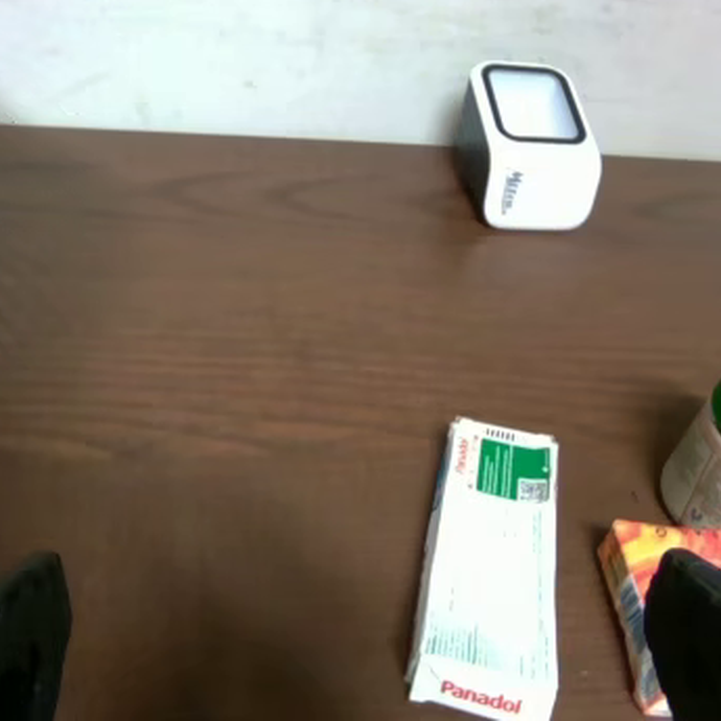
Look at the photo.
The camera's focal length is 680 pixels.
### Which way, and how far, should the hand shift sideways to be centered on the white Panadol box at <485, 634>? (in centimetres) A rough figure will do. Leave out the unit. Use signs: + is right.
5

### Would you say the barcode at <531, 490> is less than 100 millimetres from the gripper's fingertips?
no

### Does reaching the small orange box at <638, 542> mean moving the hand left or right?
right

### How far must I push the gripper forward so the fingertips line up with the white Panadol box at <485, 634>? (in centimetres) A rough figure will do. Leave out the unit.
11

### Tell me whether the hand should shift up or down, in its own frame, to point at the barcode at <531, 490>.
down

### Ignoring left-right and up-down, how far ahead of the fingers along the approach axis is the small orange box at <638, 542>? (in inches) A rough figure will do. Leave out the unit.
6

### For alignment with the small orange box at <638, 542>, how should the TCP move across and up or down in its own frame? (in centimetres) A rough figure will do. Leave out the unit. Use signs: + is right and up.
(12, -13)

